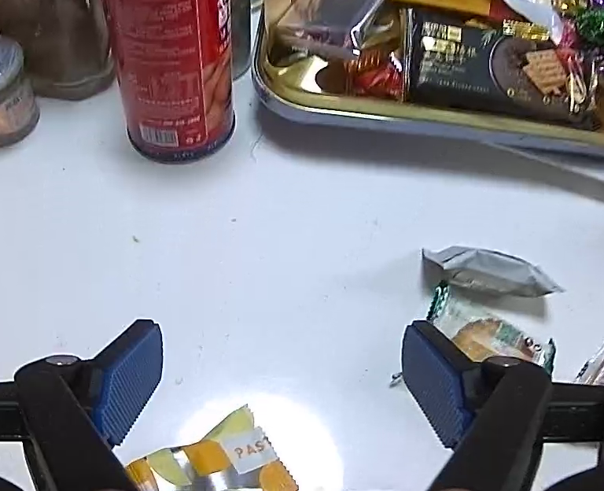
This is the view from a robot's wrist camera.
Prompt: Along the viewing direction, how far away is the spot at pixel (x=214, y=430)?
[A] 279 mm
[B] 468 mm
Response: [A] 279 mm

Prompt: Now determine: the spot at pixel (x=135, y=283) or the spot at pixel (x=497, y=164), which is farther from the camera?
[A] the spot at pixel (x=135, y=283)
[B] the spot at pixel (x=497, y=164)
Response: [B] the spot at pixel (x=497, y=164)

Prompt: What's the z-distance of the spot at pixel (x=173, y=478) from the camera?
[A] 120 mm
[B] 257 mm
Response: [B] 257 mm

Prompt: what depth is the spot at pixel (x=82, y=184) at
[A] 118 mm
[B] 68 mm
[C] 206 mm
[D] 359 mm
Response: [D] 359 mm

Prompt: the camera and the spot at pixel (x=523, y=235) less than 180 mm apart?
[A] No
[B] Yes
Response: [A] No

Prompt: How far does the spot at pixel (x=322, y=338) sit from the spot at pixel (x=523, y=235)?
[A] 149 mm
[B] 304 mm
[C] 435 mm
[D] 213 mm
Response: [A] 149 mm

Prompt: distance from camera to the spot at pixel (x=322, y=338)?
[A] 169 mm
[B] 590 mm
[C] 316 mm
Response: [C] 316 mm

